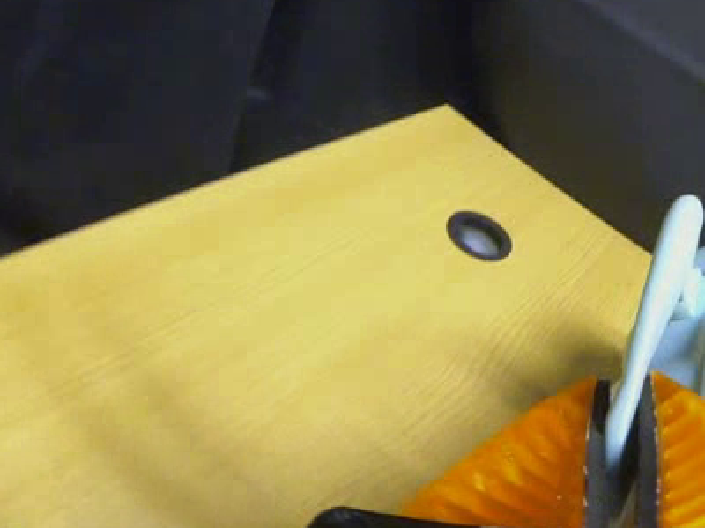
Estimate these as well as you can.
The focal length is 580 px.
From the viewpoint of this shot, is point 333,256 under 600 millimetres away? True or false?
True
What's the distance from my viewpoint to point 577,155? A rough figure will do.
Around 465 millimetres
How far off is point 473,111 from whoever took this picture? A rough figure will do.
Around 521 millimetres
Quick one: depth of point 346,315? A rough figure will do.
Around 318 millimetres
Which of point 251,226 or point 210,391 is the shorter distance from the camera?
Point 210,391
